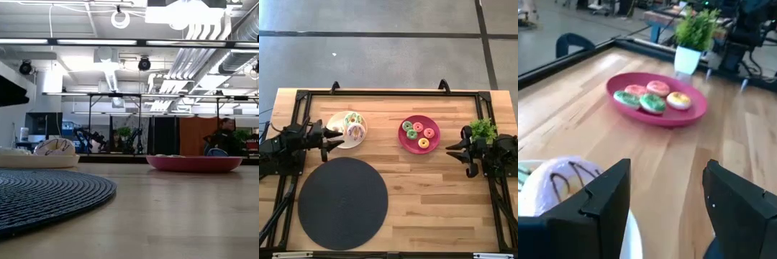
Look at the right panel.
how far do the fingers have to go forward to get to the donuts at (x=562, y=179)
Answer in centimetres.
Around 3.0 centimetres.
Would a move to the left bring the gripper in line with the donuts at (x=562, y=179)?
Yes.
